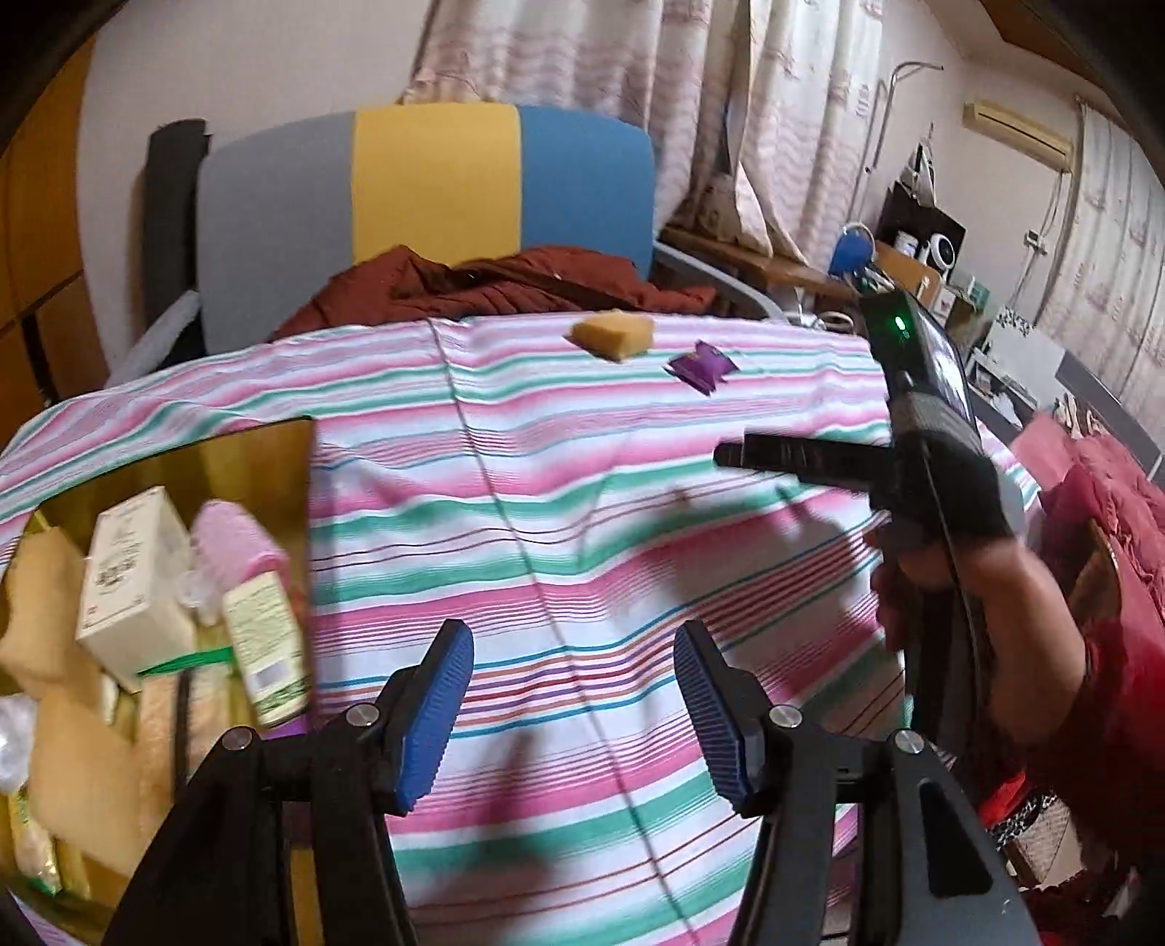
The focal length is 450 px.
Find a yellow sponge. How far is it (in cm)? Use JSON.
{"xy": [617, 336], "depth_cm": 40.3}
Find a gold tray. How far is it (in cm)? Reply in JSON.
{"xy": [256, 468], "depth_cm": 22.5}
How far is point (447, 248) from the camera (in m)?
0.825
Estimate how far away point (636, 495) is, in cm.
27.7
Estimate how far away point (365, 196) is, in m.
0.685
